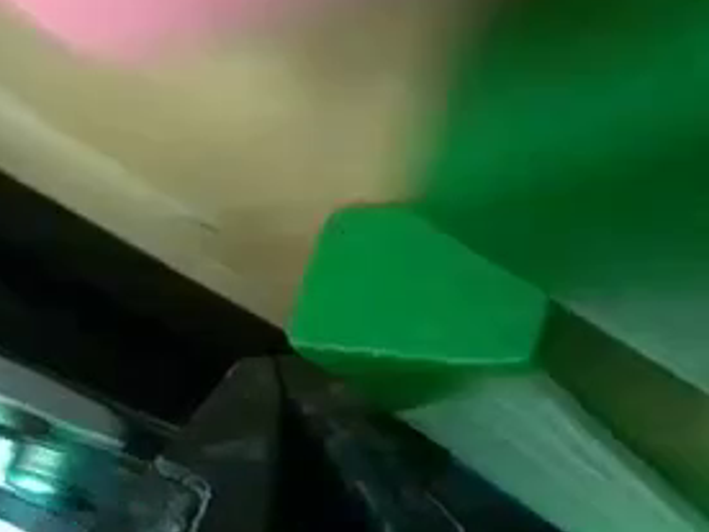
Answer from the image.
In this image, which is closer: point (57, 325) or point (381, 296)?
point (381, 296)
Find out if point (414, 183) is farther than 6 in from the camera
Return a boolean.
false
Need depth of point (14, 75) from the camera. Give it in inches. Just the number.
3
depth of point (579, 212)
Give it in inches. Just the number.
3
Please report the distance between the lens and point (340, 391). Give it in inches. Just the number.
4
